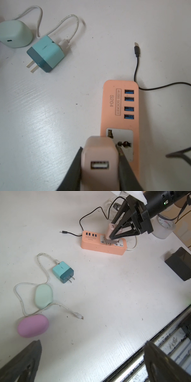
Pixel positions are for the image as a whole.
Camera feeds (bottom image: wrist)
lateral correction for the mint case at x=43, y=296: Left by 11.6 cm.
